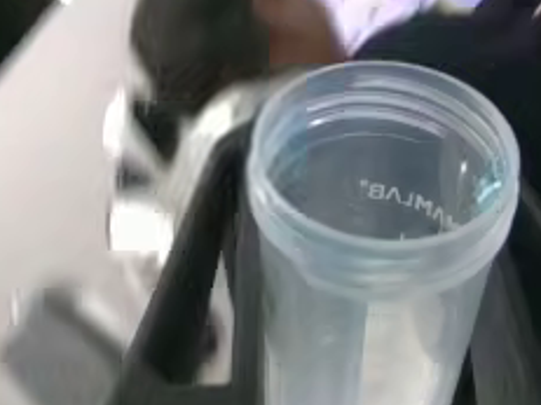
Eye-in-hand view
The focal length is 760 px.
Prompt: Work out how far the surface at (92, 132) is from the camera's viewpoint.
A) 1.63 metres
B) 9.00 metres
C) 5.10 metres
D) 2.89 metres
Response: D

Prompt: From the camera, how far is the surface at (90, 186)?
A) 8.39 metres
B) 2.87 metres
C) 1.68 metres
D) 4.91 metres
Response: B

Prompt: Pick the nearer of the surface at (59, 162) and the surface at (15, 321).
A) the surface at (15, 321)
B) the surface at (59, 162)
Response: A

